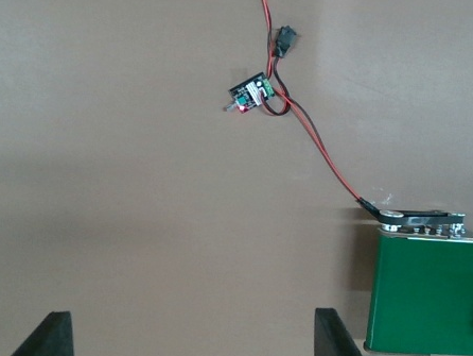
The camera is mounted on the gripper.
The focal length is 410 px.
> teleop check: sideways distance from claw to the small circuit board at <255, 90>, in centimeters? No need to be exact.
5 centimeters to the right
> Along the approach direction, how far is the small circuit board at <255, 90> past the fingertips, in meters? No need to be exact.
0.38 meters
